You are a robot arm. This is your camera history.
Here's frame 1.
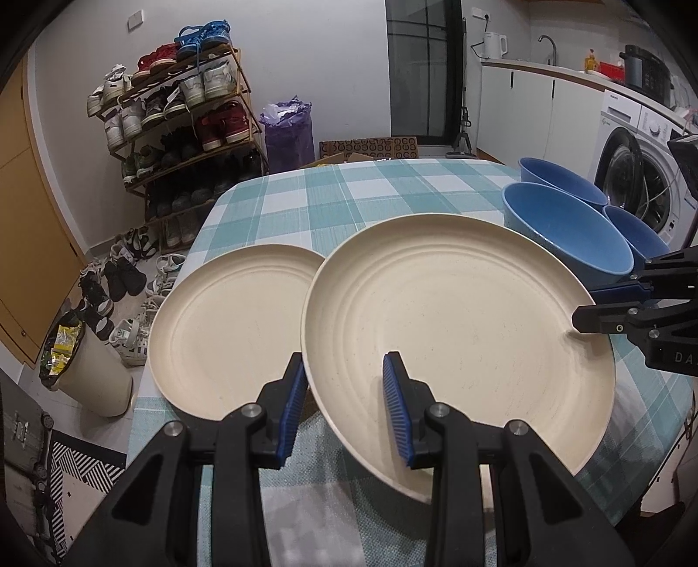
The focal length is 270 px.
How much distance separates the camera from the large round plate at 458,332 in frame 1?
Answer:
Approximately 5.8 inches.
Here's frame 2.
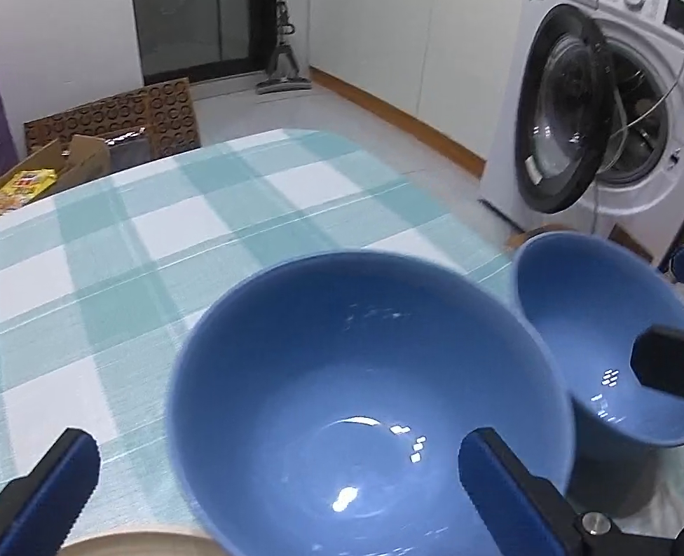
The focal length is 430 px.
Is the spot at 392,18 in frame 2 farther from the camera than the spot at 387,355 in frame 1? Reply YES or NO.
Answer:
YES.
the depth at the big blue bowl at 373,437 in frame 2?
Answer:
Approximately 9.3 inches.
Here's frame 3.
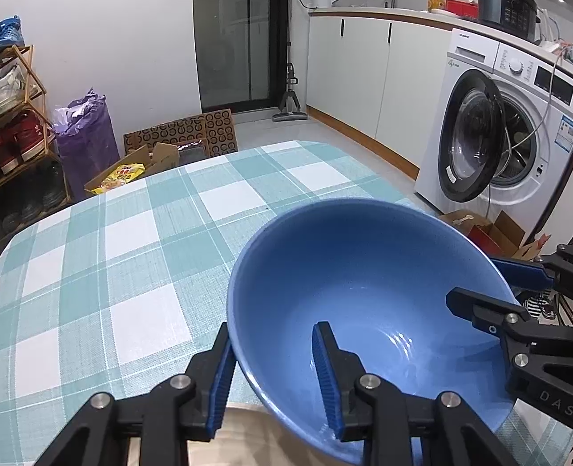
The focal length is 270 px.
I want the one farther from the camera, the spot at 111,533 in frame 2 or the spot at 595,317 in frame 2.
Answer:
The spot at 595,317 in frame 2.
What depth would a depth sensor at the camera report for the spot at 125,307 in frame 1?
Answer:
Approximately 35.1 inches.
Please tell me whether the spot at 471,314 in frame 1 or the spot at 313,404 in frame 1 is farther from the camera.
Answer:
The spot at 313,404 in frame 1.
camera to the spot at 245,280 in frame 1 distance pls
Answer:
Approximately 10.8 inches.
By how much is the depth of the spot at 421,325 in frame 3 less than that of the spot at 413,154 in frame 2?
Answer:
53.1 inches.
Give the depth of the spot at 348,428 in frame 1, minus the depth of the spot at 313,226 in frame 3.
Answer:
-3.3 inches.
